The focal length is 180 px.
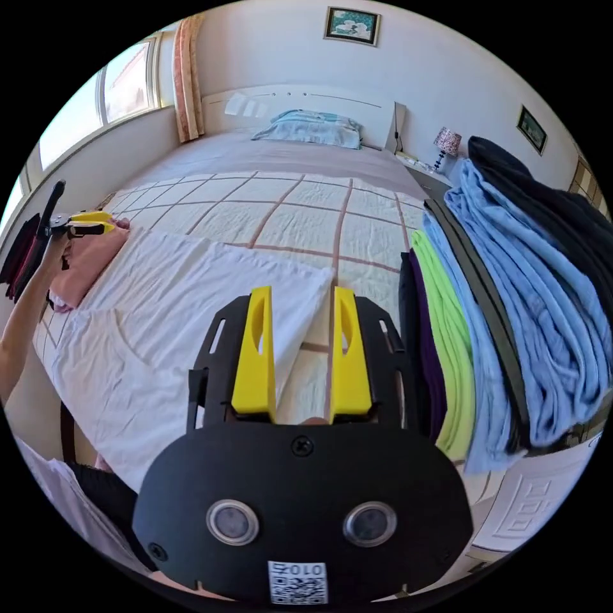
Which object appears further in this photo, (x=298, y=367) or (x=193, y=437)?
(x=298, y=367)

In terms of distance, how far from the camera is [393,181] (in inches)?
24.13

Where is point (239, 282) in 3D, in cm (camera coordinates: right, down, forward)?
(-11.8, -5.4, 29.9)

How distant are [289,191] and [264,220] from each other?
0.568 ft

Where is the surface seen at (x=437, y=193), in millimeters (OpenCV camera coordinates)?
(844, -776, 814)

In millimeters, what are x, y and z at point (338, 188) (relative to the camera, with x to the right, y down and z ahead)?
(107, -416, 505)

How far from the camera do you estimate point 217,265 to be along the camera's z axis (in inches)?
12.39

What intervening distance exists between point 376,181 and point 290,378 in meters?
0.777

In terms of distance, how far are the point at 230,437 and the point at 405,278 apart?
357 mm

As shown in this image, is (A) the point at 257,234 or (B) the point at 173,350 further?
(A) the point at 257,234

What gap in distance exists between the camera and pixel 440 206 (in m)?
0.199

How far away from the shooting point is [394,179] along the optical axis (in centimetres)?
63.9

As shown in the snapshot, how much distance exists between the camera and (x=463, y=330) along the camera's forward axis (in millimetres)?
158

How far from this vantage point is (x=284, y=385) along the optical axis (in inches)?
8.90

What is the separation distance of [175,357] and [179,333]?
0.131 ft

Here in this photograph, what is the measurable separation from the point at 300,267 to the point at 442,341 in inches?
10.17

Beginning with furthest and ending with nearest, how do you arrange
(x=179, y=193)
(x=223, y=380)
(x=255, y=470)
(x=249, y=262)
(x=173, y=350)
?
1. (x=179, y=193)
2. (x=249, y=262)
3. (x=173, y=350)
4. (x=223, y=380)
5. (x=255, y=470)

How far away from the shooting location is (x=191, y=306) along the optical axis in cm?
26.9

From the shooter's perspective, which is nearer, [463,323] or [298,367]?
[463,323]

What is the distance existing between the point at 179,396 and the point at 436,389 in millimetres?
346

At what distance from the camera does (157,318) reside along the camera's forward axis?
0.249m

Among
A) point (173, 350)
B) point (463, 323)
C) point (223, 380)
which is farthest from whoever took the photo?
point (173, 350)

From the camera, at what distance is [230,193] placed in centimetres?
45.3
